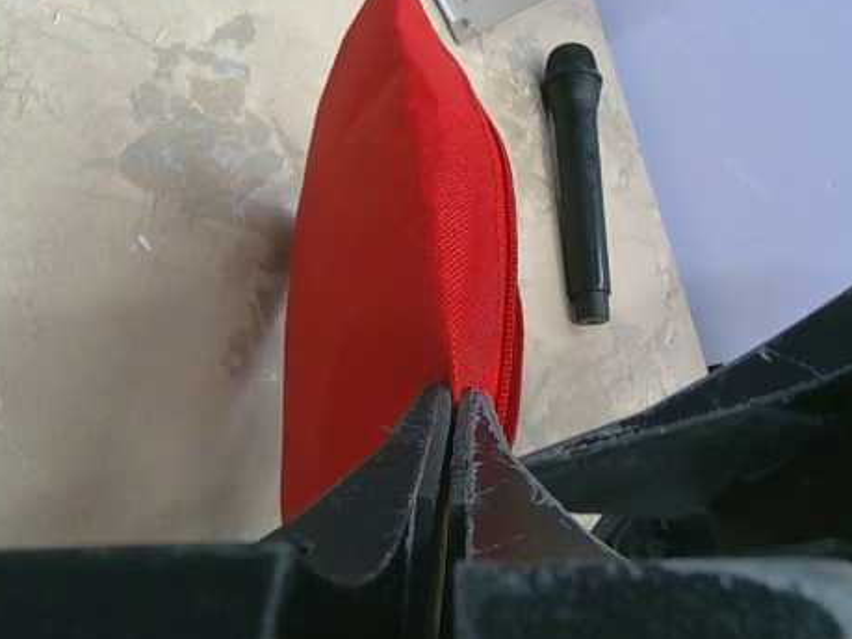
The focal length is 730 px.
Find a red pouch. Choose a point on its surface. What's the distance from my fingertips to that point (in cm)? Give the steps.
Where the fingertips would meet: at (454, 402), depth ≈ 14.8 cm
Red pouch: at (401, 285), depth ≈ 15.1 cm
Ahead = object depth - fingertip depth = 15.1 - 14.8 = 0.3 cm
Right of the fingertips ≈ -1.1 cm
Down from the fingertips ≈ -2.4 cm
Total distance = √(ahead² + right² + down²) = √(0.3² + (-1.1)² + (-2.4)²) = 2.7 cm
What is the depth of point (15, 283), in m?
0.223
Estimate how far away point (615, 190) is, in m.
0.699
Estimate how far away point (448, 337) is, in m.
0.144
